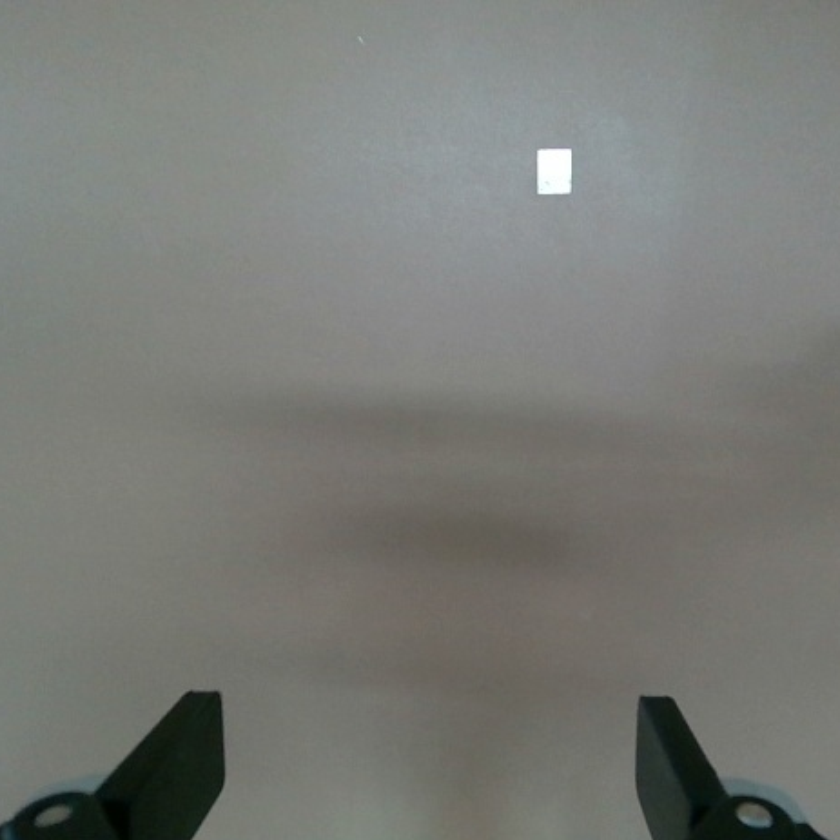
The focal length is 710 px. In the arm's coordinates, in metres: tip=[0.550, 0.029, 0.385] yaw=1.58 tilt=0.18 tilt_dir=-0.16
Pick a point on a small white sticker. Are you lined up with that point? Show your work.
Small white sticker: pixel (554, 162)
Where the gripper would land: (478, 390)
Error right in the picture ≈ 0.056 m
Error up in the picture ≈ 0.162 m
Picture right, in the arm's axes = (cos(yaw), sin(yaw)) = (cos(1.58), sin(1.58)) = (-0.009, 1.000)
Picture up, in the arm's axes = (-sin(yaw), cos(yaw)) = (-1.000, -0.009)
Move = error right · picture right + error up · picture up = 0.056 · (-0.009, 1.000) + 0.162 · (-1.000, -0.009) = (-0.163, 0.055) m
Target = tip + move = (0.550, 0.029) + (-0.163, 0.055) = (0.387, 0.084) m
Distance to move = √((-0.163)² + 0.055²) = 0.172 m
Lined up (within 0.02 m)? 0.172 ≥ 0.02, so no
